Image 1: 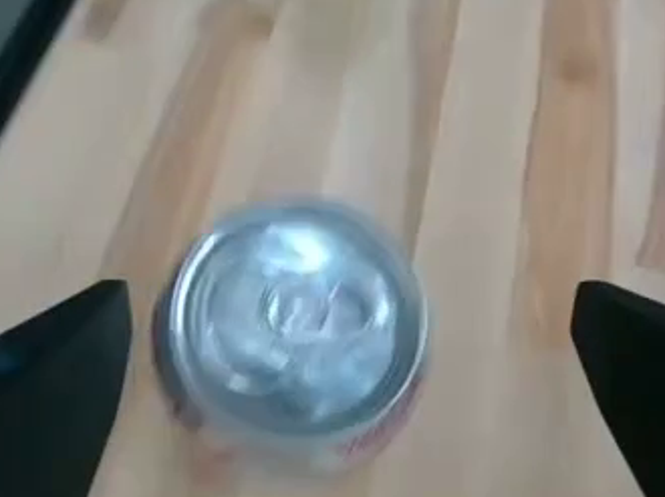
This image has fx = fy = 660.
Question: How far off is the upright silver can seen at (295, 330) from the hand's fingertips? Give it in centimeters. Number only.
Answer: 3.3

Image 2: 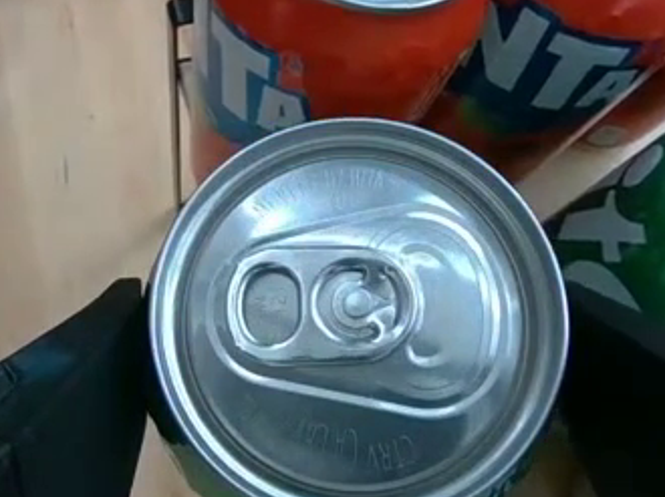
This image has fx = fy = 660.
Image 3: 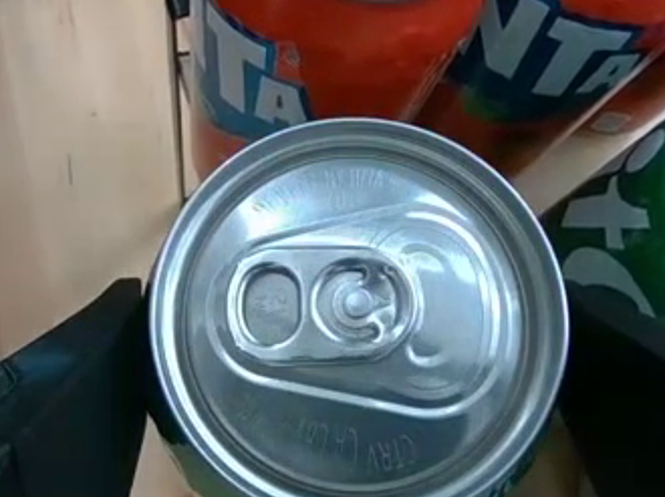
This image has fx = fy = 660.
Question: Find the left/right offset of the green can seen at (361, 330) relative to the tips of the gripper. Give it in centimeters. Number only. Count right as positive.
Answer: -0.3

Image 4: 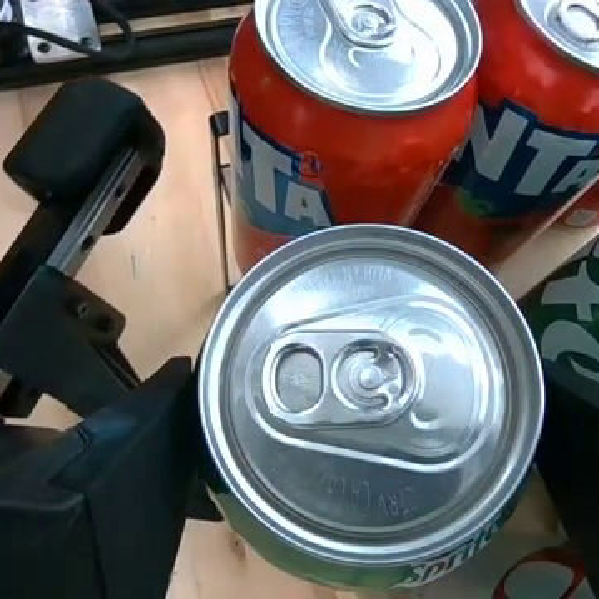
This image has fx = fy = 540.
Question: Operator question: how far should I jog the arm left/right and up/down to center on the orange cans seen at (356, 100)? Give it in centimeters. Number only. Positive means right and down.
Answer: [-0.4, -5.4]

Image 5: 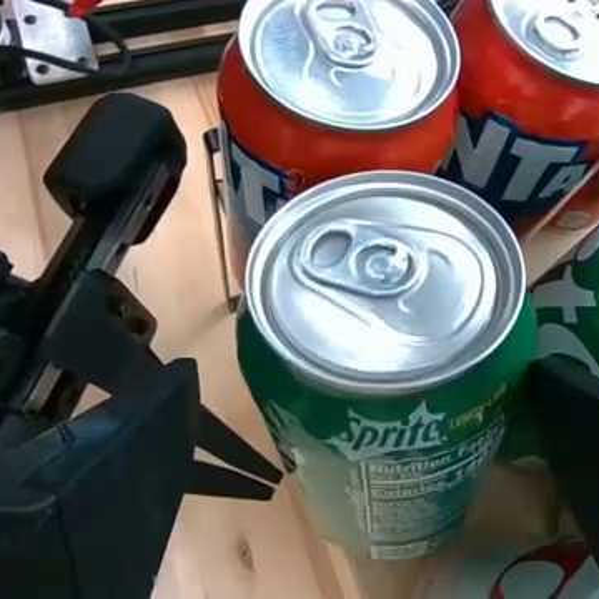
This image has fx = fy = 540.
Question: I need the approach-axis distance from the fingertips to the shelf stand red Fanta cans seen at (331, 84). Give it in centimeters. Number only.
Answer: 4.0

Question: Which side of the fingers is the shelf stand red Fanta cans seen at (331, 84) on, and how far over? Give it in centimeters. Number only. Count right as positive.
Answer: -1.0

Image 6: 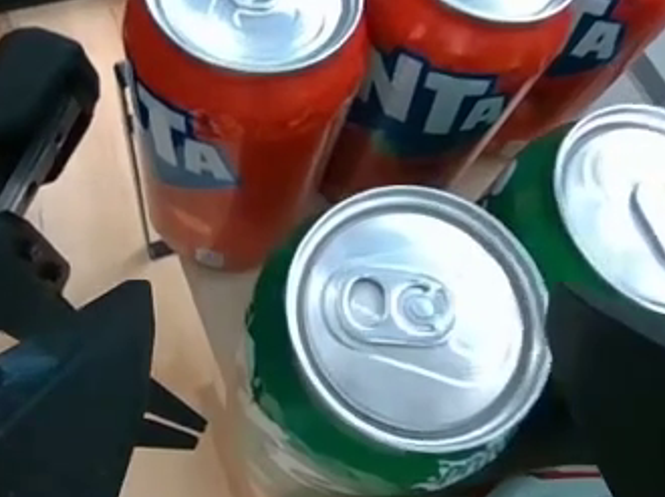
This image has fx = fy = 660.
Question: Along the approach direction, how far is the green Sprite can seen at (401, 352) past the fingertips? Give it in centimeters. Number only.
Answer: 1.3

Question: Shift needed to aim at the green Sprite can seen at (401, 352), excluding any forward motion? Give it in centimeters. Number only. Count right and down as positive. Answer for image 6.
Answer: [0.8, 1.6]

